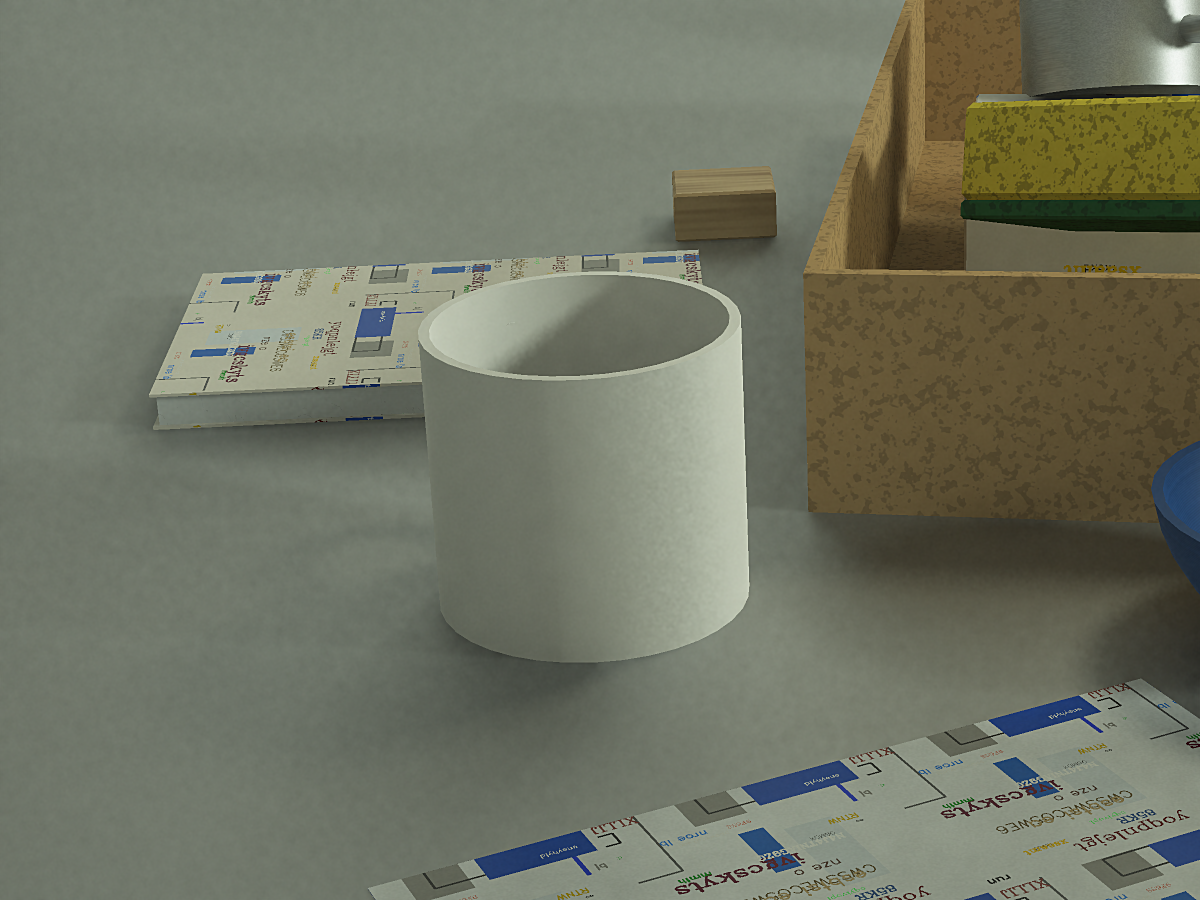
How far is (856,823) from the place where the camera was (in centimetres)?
60.6

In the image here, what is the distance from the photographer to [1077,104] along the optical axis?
0.797 m

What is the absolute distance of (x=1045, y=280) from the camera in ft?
2.404

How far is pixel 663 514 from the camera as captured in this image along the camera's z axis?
2.228 ft

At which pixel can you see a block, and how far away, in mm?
[724, 203], 1018 mm

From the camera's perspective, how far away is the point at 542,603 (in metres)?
0.685

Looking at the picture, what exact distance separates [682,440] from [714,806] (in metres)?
0.105

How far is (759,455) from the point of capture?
0.817 m

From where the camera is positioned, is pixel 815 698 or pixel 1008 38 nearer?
pixel 815 698

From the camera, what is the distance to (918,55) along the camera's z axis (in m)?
1.082

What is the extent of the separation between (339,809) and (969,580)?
0.657 feet

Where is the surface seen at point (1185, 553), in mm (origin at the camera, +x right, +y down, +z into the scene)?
(149, 26, 660)

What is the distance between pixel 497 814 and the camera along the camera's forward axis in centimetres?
61.9

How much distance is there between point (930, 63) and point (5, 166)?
41.9 centimetres

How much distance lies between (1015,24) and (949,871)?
0.596m

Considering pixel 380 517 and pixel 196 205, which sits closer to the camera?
pixel 380 517

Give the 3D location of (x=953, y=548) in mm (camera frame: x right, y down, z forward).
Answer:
(102, 28, 745)

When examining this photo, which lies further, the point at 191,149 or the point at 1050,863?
the point at 191,149
